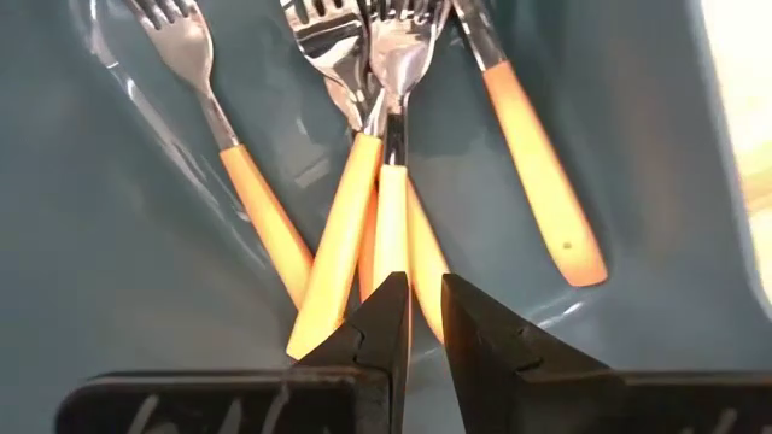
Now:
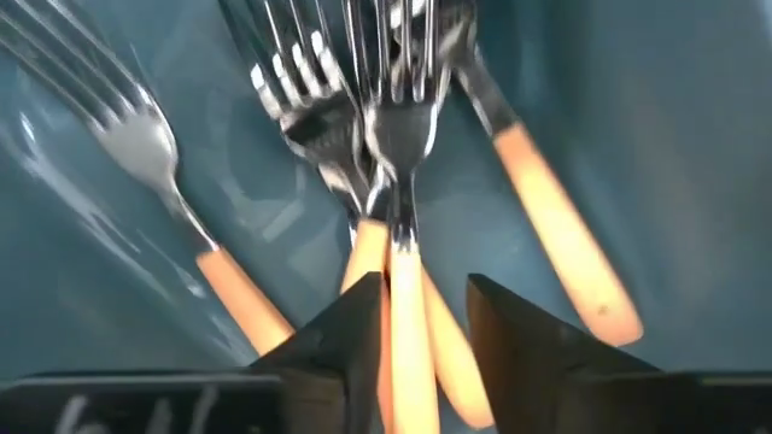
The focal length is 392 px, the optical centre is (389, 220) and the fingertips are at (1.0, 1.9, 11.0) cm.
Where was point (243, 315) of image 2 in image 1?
[253, 207]
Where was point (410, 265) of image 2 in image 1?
[396, 177]
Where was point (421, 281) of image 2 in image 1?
[404, 193]
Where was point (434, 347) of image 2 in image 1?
[412, 254]
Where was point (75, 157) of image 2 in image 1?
[129, 47]
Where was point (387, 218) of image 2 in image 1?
[382, 136]
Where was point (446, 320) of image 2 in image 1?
[423, 233]
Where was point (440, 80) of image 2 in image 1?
[441, 8]
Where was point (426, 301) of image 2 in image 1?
[407, 214]
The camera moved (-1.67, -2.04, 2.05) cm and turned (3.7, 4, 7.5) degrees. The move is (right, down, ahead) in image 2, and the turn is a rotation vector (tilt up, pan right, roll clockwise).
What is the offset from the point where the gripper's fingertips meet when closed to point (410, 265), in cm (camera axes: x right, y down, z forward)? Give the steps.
Same point in image 1: (396, 177)
Lens distortion: small
Corrected for the turn = (396, 177) rotated by (-3.7, -4, -7.5) degrees = (365, 204)
Parallax in y = 204 − 265 = -61 px
Pixels from centre = 204 − 220 = -16 px
Depth = (focal length × move down − pixels from centre × move ahead) ÷ parallax = (392 × (-2.04) − (-16) × 2.05) ÷ (-61) = (-799.68 − (-32.8)) ÷ (-61) = -766.88 ÷ (-61) = 12.6 cm
Right of the camera = (x − centre x) × depth ÷ focal length = (410 − 389) × 12.6 ÷ 392 = 0.7 cm
Down from the camera = (y − centre y) × depth ÷ focal length = (265 − 220) × 12.6 ÷ 392 = 1.4 cm
From the fingertips = (right, down, depth) − fingertips = (0.7, 1.4, 12.6) − (1.0, 1.9, 11.0) = (-0.3, -0.5, 1.6) cm
Would the fingertips close on that exact spot? no
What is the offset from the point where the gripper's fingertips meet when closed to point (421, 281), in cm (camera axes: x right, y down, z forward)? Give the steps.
Same point in image 1: (404, 193)
Lens distortion: small
Corrected for the turn = (404, 193) rotated by (-3.7, -4, -7.5) degrees = (375, 218)
Parallax in y = 218 − 281 = -63 px
Pixels from centre = 218 − 220 = -2 px
Depth = (focal length × move down − pixels from centre × move ahead) ÷ parallax = (392 × (-2.04) − (-2) × 2.05) ÷ (-63) = (-799.68 − (-4.1)) ÷ (-63) = -795.58 ÷ (-63) = 12.6 cm
Right of the camera = (x − centre x) × depth ÷ focal length = (421 − 389) × 12.6 ÷ 392 = 1.0 cm
Down from the camera = (y − centre y) × depth ÷ focal length = (281 − 220) × 12.6 ÷ 392 = 2.0 cm
From the fingertips = (right, down, depth) − fingertips = (1.0, 2.0, 12.6) − (1.0, 1.9, 11.0) = (0.0, 0.1, 1.6) cm
Would the fingertips close on that exact spot? no
